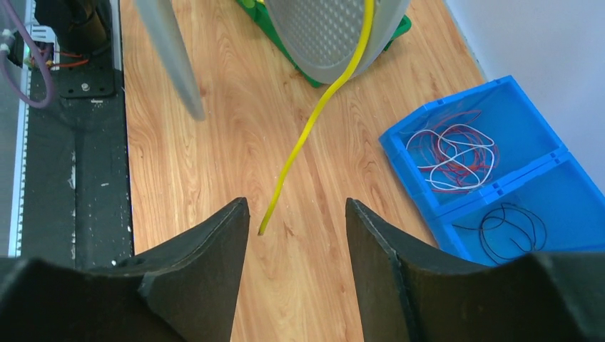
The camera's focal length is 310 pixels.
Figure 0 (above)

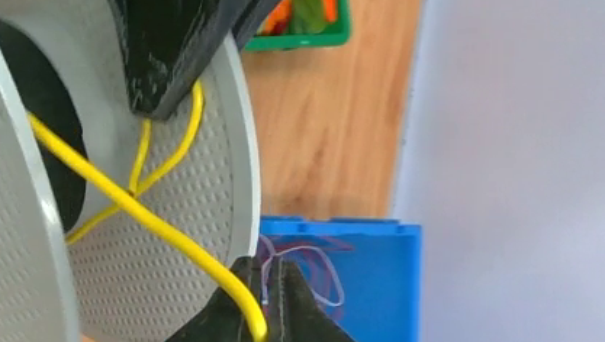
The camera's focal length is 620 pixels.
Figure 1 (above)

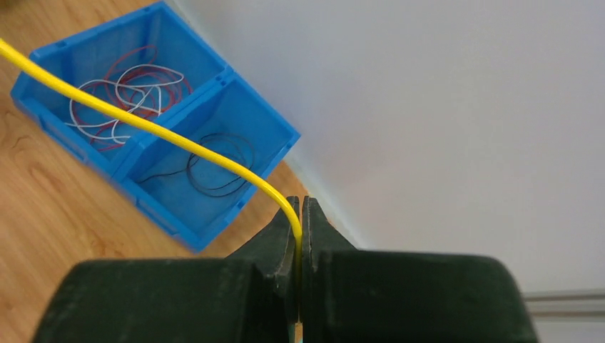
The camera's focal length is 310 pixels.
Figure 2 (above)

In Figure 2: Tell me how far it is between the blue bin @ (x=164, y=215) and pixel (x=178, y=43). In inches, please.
11.2 inches
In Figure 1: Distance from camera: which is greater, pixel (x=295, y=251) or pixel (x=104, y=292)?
pixel (x=295, y=251)
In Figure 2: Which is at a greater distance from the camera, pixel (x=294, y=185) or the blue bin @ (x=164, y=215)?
pixel (x=294, y=185)
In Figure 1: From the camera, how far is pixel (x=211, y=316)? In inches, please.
4.1 inches
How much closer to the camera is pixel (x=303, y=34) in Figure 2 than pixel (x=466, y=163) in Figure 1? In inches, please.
10.1 inches
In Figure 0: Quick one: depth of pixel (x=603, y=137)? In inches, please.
19.9 inches
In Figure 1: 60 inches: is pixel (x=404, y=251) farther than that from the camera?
no
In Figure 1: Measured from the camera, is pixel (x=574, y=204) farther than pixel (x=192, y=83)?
yes
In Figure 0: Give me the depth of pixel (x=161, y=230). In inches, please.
16.0 inches
